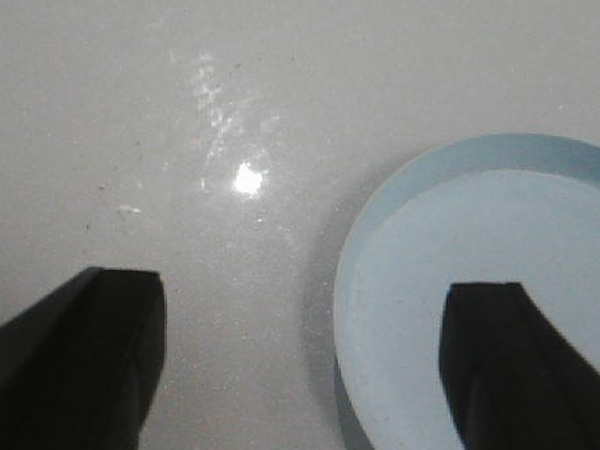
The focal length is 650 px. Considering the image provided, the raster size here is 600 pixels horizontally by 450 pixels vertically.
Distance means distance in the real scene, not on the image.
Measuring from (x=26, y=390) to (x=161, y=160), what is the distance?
250 mm

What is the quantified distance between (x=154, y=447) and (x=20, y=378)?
0.20 m

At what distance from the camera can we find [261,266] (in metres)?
0.30

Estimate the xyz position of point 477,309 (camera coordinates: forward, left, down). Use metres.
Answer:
(0.104, -0.028, 0.013)

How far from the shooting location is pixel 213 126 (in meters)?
0.33

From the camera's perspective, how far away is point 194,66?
0.35 m

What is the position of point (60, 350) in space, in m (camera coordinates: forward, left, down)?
(0.092, 0.033, 0.017)

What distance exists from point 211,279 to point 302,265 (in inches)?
1.63

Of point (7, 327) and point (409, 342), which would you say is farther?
point (409, 342)

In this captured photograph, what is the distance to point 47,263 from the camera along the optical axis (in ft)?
0.98

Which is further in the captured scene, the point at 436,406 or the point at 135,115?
the point at 135,115

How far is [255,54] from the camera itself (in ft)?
1.17

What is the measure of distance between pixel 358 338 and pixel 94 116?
0.17 metres

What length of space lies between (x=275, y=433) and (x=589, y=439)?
8.07 inches

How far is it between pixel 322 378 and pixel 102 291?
0.19 metres

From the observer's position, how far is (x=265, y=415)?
273 mm

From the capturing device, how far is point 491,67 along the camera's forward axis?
1.163 ft

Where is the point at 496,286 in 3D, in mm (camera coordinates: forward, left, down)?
(110, -33, 10)

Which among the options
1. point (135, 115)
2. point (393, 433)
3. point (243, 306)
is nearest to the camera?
point (393, 433)

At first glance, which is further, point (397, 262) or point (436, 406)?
point (397, 262)

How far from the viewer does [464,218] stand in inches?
12.27

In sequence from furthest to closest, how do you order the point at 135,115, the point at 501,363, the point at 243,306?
the point at 135,115
the point at 243,306
the point at 501,363

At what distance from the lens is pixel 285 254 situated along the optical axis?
0.994ft
